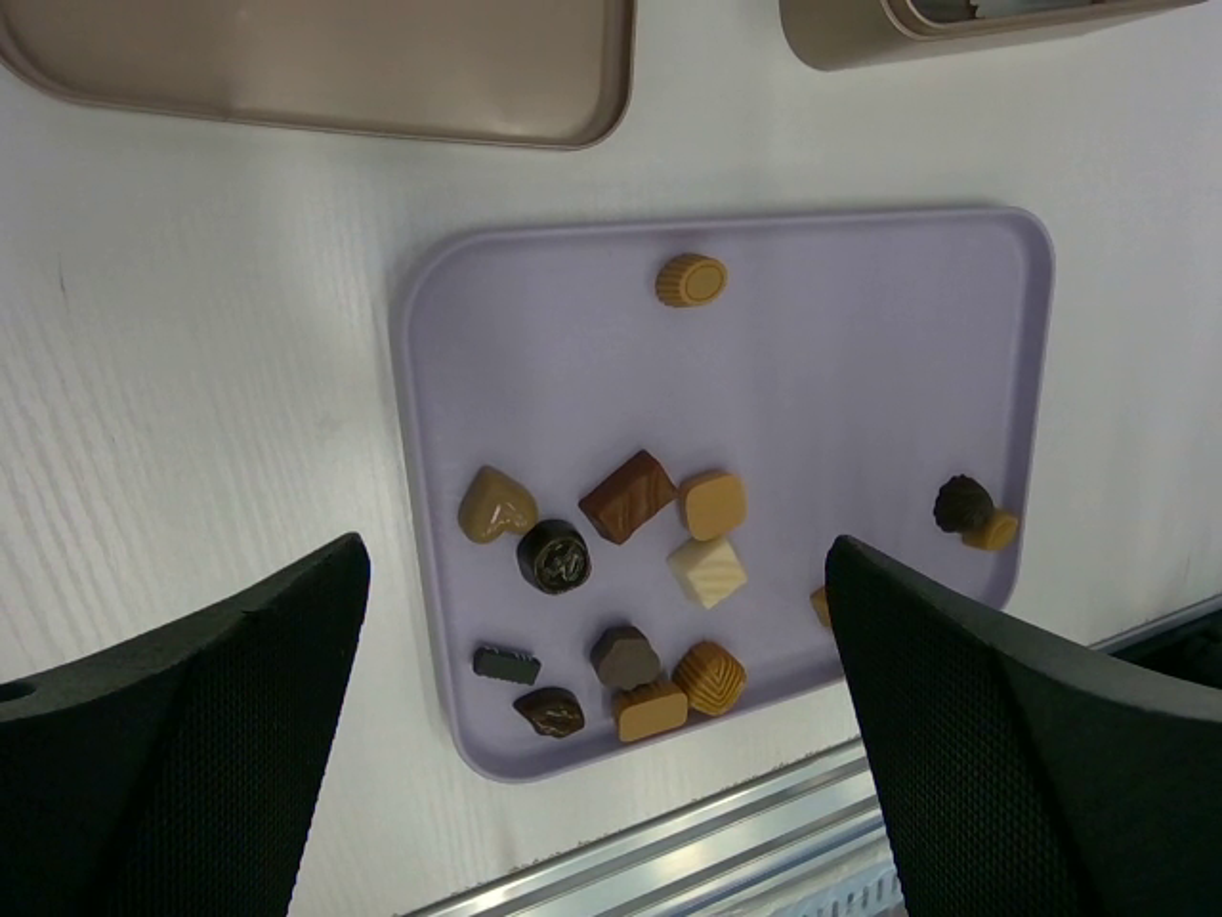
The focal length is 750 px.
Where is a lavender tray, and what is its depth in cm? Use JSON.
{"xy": [860, 344], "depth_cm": 33.2}
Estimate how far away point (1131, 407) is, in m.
0.423
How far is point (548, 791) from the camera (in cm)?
33.2
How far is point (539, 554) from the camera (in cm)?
28.2
